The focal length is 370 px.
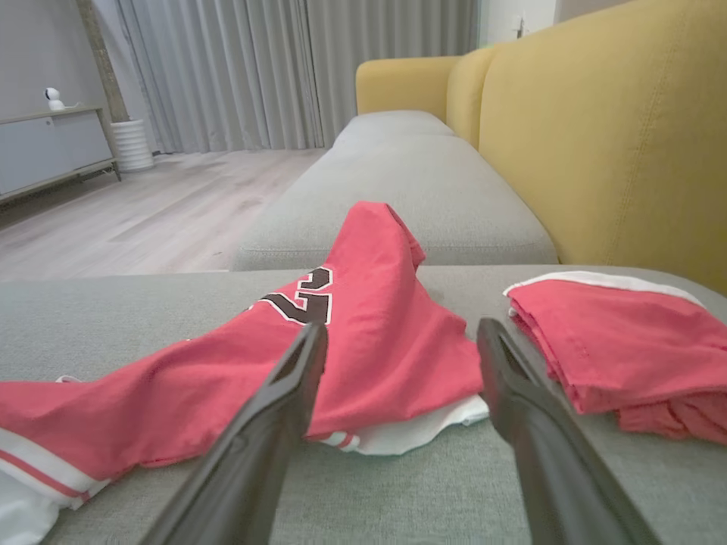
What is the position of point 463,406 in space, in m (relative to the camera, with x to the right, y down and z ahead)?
(0.061, 0.082, 0.218)

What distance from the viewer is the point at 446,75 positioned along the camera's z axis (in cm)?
250.9

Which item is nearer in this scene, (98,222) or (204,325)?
(204,325)

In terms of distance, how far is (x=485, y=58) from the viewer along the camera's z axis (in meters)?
1.46

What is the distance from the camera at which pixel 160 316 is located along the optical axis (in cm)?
35.9

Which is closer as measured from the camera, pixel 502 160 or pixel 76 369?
pixel 76 369

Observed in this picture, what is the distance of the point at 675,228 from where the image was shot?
483mm

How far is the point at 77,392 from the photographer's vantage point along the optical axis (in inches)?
8.10

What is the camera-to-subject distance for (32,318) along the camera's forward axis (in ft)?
1.26

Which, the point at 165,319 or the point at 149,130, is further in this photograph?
the point at 149,130

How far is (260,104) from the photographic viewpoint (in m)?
3.62

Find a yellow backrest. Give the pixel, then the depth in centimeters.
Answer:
(632, 136), 47.1 centimeters

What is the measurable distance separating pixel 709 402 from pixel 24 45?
139.77 inches

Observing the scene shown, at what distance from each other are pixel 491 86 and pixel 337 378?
1.34 m

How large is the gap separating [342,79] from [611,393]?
372.5 centimetres

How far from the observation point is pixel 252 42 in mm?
3395

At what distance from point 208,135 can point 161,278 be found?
149.08 inches

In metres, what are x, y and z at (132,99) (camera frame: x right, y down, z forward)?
(-1.954, -1.463, 3.403)
